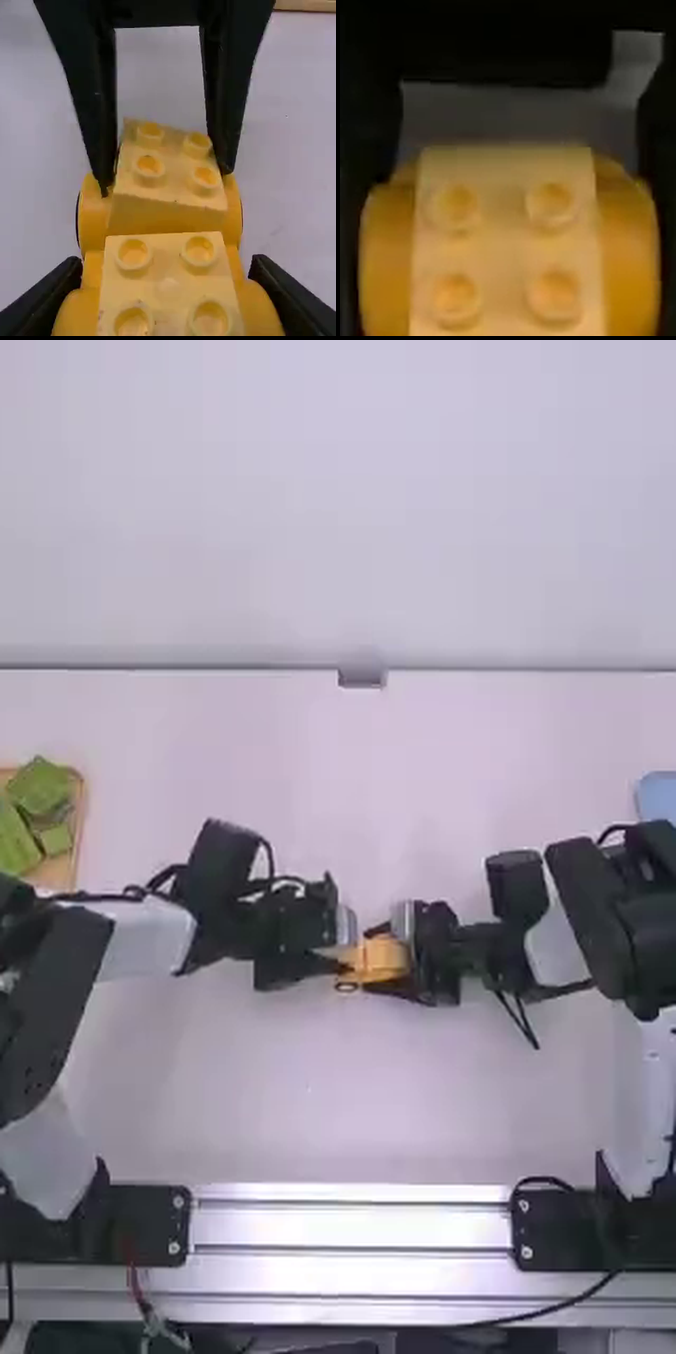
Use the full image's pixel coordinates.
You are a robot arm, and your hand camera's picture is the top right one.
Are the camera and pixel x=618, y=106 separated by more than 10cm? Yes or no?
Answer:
Yes
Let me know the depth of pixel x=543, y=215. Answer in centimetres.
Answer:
About 10.8cm
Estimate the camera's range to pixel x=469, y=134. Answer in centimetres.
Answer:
About 17.4cm
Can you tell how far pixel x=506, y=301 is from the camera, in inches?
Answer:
About 4.0in
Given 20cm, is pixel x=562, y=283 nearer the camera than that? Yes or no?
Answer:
Yes
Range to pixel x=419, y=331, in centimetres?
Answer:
About 9.8cm
